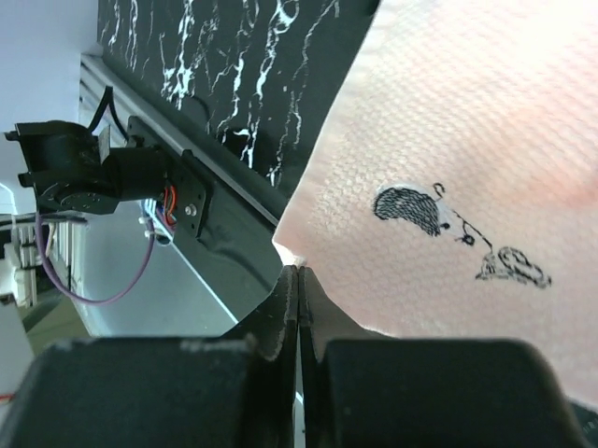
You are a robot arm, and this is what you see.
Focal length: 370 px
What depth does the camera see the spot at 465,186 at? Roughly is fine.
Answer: 18 centimeters.
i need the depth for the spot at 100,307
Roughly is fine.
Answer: 73 centimeters.
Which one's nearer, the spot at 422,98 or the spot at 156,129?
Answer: The spot at 422,98.
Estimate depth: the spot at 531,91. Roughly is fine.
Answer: 17 centimeters.
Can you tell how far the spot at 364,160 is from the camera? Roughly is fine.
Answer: 21 centimeters.
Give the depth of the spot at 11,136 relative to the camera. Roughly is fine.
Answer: 33 centimeters.
